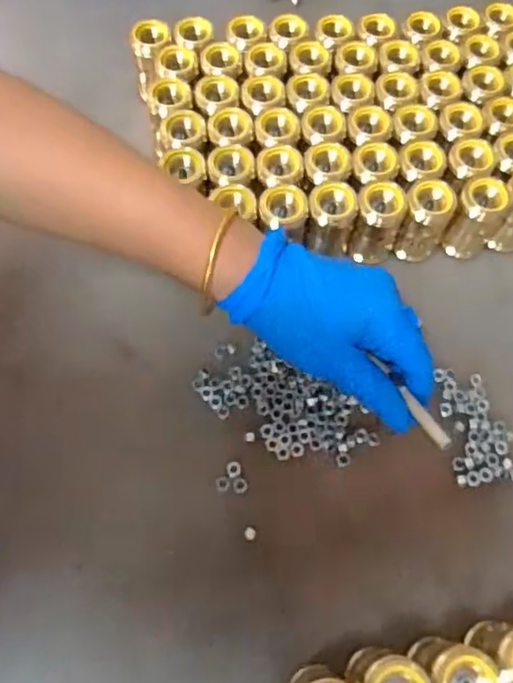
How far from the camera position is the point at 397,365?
0.34 meters

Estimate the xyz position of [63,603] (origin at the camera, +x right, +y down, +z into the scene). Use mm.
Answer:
(-104, 139, 367)

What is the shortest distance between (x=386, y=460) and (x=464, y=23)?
329mm

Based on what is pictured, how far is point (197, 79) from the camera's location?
42.9cm

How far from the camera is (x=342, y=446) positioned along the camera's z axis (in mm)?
390

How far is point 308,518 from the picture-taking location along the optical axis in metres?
0.38

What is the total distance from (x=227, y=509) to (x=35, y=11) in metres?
0.46

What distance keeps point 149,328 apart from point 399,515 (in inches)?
7.57

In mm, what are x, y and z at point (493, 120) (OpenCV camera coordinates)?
(168, -157, 418)

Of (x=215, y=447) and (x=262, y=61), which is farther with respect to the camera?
(x=262, y=61)

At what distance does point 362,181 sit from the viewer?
0.40 meters

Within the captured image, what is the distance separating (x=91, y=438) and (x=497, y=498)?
9.71 inches

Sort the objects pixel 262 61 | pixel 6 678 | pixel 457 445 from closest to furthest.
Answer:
1. pixel 6 678
2. pixel 457 445
3. pixel 262 61

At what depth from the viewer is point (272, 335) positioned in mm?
334

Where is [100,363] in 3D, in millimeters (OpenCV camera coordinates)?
(-99, 12, 409)

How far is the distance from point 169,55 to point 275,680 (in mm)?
401

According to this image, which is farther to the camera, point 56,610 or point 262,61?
point 262,61

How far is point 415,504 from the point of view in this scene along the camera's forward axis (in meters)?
0.38

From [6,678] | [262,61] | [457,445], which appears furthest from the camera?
[262,61]

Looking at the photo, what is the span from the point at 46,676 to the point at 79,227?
0.761 feet

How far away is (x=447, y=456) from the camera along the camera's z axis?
38.9cm

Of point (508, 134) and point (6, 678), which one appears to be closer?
point (6, 678)

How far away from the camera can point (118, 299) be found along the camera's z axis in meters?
0.41
